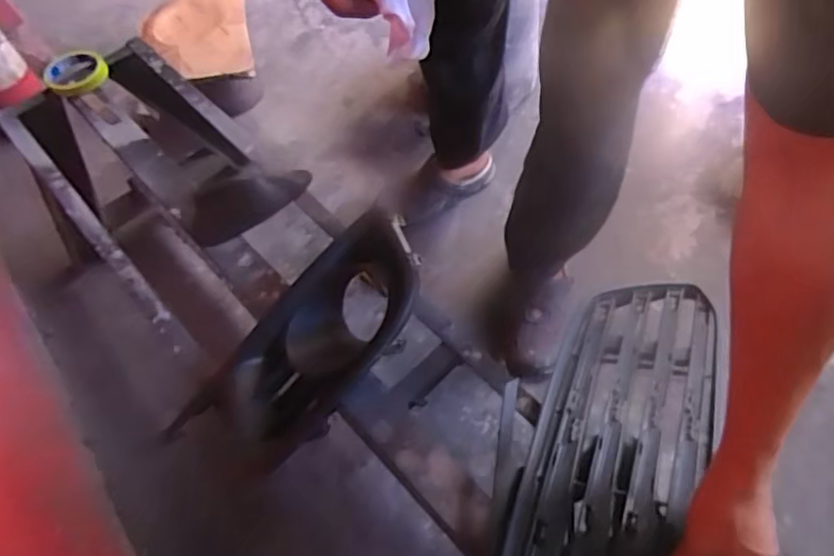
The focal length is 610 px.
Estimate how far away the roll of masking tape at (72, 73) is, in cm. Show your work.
Opposite edges: (42, 73), (109, 73)
True size ≈ 11.0 cm
Apparent size = 109 - 42 = 67 px
Depth = focal length · true size / apparent size = 610 · 11.0 / 67 = 100.1 cm
